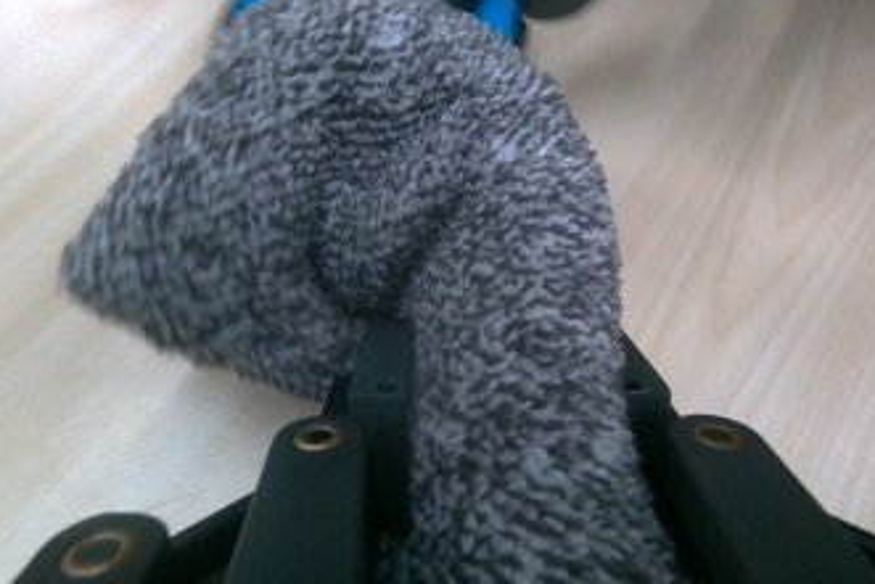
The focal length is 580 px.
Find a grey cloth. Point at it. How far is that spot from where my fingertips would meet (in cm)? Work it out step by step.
Where the fingertips would meet: pixel (480, 347), depth ≈ 11.4 cm
Grey cloth: pixel (363, 175), depth ≈ 8.2 cm
Ahead = object depth - fingertip depth = 8.2 - 11.4 = -3.2 cm
Right of the fingertips ≈ -1.9 cm
Down from the fingertips ≈ -2.6 cm
Distance = √(ahead² + right² + down²) = √((-3.2)² + (-1.9)² + (-2.6)²) = 4.5 cm
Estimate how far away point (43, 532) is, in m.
0.105
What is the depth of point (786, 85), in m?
0.171
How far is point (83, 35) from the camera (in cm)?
14.3
